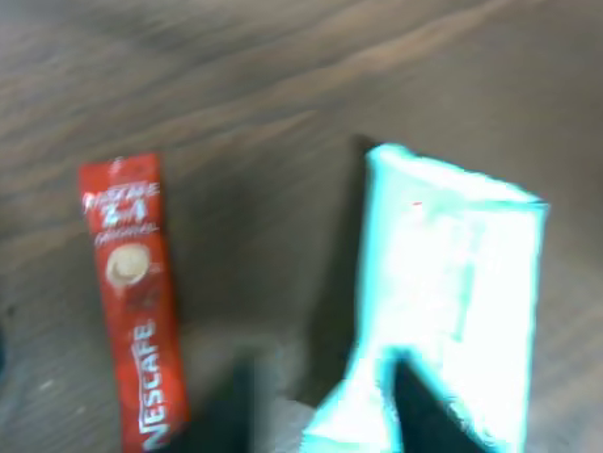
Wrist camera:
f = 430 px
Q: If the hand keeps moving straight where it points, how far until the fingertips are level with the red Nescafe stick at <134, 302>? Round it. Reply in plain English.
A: The approach-axis offset between the TCP and the red Nescafe stick at <134, 302> is 7 centimetres.
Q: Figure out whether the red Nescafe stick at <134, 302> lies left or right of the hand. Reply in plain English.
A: To center on the red Nescafe stick at <134, 302>, the arm must translate left.
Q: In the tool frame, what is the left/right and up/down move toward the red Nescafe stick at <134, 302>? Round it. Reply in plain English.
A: Aligning the claw with the red Nescafe stick at <134, 302> in the tool frame takes 8 centimetres to the left and 4 centimetres down.
